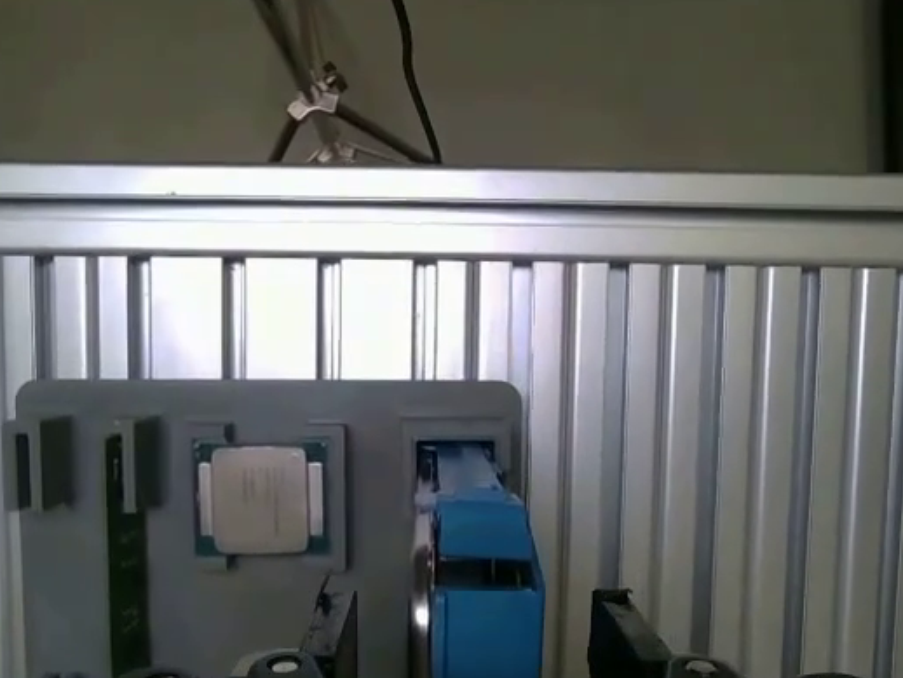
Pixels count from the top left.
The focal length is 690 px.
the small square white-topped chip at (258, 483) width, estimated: 4 cm.
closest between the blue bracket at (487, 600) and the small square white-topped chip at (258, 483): The blue bracket.
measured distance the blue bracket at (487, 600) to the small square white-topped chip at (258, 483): 16 cm.
